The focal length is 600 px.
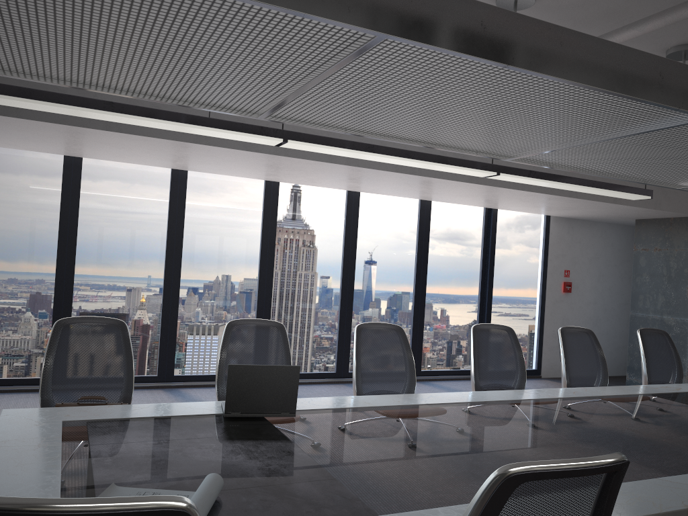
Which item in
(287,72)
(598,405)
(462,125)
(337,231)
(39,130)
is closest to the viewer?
(287,72)

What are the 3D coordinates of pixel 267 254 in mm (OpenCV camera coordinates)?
(-964, -47, 7528)

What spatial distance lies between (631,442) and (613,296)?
7.59 metres

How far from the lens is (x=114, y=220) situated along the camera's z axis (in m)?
6.77

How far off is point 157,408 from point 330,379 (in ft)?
16.1

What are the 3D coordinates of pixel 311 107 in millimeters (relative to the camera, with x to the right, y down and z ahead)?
(-158, -732, 2891)

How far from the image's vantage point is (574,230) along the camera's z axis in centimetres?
961

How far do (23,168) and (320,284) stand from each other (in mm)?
3698

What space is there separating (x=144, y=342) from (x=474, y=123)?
521 cm

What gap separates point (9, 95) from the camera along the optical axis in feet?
12.1

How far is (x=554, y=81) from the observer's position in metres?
2.29

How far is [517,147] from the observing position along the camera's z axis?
11.5ft

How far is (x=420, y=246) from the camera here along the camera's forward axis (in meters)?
8.48

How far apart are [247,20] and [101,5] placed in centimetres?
45

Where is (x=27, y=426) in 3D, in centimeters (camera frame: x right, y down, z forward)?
(-141, 75, 265)

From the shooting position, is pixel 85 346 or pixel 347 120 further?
pixel 85 346

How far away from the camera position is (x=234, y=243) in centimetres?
736

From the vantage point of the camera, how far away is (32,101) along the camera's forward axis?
3.74 meters

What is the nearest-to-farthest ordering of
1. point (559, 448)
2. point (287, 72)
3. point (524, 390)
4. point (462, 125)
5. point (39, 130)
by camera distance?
point (287, 72)
point (559, 448)
point (462, 125)
point (524, 390)
point (39, 130)

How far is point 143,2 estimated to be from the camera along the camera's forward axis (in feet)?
5.93

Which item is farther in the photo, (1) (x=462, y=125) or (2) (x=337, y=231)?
(2) (x=337, y=231)

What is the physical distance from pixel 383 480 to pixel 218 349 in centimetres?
530

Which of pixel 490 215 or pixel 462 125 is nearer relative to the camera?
pixel 462 125
